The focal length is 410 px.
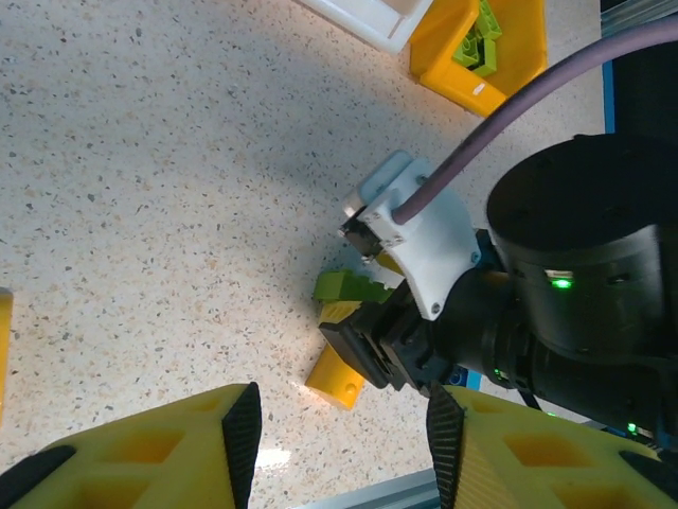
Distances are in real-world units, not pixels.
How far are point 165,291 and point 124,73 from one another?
129mm

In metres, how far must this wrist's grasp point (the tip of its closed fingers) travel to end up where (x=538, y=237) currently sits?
0.079

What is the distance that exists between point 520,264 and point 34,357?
8.94 inches

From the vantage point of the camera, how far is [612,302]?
0.126 meters

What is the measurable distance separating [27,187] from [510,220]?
0.744 ft

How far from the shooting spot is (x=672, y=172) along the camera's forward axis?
0.117m

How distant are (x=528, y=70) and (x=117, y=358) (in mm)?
429

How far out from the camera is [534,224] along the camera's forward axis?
0.130 m

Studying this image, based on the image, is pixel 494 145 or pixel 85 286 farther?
pixel 494 145

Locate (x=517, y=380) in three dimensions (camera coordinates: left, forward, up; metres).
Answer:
(-0.085, 0.194, -0.060)

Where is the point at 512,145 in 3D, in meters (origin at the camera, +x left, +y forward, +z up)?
(-0.211, 0.499, 0.131)

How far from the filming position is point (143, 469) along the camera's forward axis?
5.7 cm

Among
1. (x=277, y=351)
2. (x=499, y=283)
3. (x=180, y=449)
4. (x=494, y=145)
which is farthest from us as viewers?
(x=494, y=145)

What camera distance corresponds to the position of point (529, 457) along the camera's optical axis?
0.232 ft

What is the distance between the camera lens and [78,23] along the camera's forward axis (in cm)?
22.6

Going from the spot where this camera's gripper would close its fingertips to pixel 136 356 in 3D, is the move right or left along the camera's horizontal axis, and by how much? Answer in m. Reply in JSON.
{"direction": "left", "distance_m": 0.116}

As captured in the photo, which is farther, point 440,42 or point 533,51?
point 533,51

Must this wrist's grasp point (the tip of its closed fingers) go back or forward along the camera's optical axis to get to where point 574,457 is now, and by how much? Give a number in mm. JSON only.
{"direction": "back", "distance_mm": 32}

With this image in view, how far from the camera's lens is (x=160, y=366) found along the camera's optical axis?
23.9 cm

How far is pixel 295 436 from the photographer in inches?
11.34

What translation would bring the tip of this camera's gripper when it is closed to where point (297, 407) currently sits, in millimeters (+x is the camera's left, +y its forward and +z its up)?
(31, 198, -74)

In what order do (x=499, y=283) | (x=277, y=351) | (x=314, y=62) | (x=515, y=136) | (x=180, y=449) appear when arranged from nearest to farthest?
(x=180, y=449) < (x=499, y=283) < (x=277, y=351) < (x=314, y=62) < (x=515, y=136)

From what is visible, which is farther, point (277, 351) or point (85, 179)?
point (277, 351)

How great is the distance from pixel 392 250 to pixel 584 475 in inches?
5.66

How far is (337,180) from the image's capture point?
32.9 cm

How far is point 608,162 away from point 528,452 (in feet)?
0.344

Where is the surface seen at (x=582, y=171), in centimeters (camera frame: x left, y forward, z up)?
(-8.0, 13.4, 2.7)
